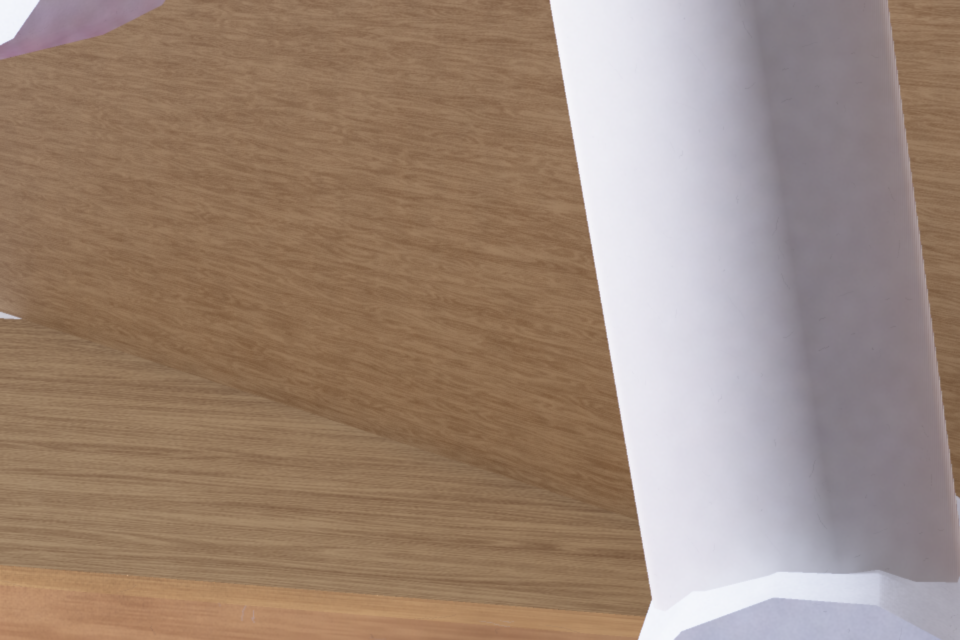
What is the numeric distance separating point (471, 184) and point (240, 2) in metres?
0.798

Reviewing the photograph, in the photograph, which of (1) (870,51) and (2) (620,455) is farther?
(2) (620,455)

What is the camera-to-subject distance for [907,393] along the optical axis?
1.539 ft

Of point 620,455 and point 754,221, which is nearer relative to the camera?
point 754,221

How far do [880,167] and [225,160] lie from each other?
13.157 feet

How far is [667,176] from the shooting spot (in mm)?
454

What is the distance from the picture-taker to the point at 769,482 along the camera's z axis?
46.3 cm

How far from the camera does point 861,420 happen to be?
462mm

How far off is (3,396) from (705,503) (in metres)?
4.168

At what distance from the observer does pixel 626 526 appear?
3.589 m

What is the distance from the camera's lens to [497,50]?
12.104ft

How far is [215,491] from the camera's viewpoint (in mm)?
3807

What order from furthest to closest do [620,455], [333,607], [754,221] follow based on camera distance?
[620,455]
[333,607]
[754,221]

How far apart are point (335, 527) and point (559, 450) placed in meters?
0.457

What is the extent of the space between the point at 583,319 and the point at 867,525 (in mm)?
3174

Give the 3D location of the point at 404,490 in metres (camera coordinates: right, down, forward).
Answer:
(-0.145, 0.327, 3.801)

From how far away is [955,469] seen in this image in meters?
3.078

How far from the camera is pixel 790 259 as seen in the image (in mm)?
451

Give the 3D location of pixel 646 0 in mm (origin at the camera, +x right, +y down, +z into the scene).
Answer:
(37, -72, 445)

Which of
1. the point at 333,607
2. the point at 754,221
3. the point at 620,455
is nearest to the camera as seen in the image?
the point at 754,221

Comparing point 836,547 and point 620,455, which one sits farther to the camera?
point 620,455

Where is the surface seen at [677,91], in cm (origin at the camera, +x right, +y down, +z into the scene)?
(4.5, -5.2, 44.7)
